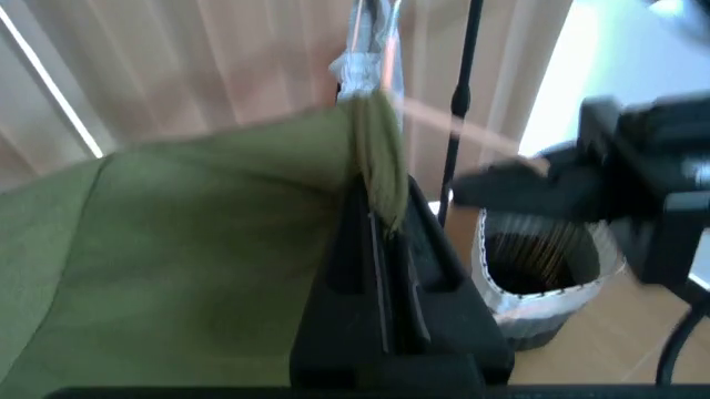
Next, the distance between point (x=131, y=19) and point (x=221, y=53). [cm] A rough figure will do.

about 15 centimeters

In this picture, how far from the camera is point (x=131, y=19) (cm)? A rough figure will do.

about 55 centimeters

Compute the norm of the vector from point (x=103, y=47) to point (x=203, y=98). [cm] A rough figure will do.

about 17 centimeters

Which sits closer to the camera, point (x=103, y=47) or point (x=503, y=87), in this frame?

point (x=103, y=47)

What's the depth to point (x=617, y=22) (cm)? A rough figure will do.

about 96 centimeters

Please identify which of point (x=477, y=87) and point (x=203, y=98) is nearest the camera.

point (x=203, y=98)

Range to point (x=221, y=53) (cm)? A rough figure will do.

about 66 centimeters

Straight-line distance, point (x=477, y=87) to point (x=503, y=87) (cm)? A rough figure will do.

about 8 centimeters

